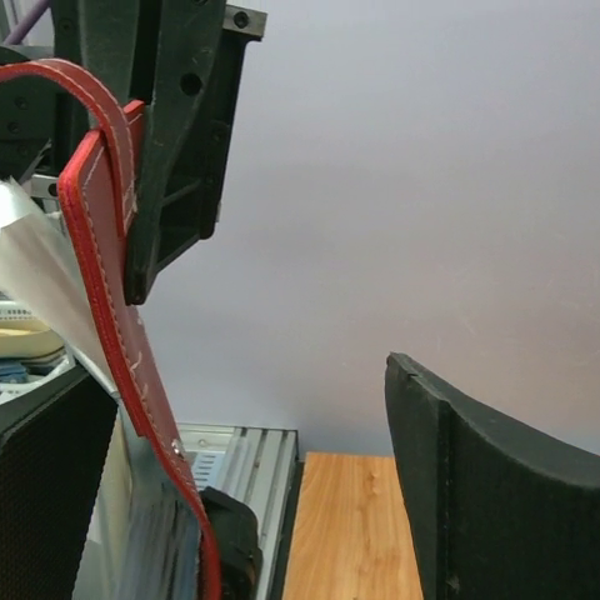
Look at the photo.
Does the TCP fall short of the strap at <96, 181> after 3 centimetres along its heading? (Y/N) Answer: N
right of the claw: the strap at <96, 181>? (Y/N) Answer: N
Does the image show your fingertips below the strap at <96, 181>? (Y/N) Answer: Y
